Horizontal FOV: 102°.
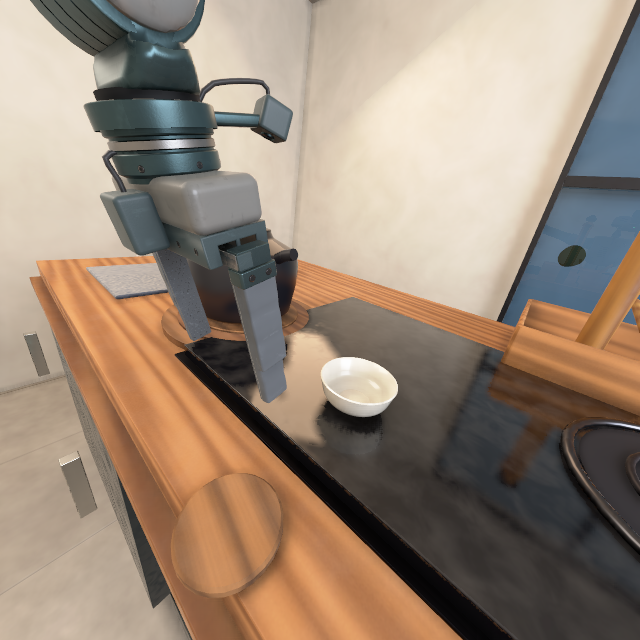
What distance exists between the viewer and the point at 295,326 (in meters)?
0.680

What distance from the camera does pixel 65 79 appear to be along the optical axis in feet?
4.321

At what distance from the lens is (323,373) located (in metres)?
0.421

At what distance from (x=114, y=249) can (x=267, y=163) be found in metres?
1.412

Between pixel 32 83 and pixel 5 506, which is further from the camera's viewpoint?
pixel 32 83

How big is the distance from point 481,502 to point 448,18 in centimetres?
248.1

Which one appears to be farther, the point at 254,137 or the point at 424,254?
the point at 254,137

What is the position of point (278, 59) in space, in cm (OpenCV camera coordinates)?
(-32.9, -206.7, 206.4)

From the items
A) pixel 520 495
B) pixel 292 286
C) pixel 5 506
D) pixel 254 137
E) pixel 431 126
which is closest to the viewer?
pixel 520 495

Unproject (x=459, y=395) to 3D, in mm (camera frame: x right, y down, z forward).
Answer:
(265, 144, 495)

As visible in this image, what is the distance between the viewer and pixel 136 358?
51.7 cm

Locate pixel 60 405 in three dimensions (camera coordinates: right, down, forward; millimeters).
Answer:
(-1506, 496, 1510)

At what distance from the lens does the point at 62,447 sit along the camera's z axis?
1282 millimetres

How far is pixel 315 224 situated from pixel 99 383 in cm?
236.6

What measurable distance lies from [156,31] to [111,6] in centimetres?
1.7

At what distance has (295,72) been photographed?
7.236 feet

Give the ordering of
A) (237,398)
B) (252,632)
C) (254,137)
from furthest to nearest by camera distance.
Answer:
(254,137)
(237,398)
(252,632)

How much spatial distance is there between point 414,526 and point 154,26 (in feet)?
1.398

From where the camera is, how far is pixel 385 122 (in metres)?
1.948

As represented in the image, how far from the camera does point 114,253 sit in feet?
5.623

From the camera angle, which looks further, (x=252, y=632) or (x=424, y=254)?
(x=424, y=254)

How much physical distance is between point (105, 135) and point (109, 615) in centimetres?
133.2

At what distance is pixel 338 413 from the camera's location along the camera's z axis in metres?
0.410
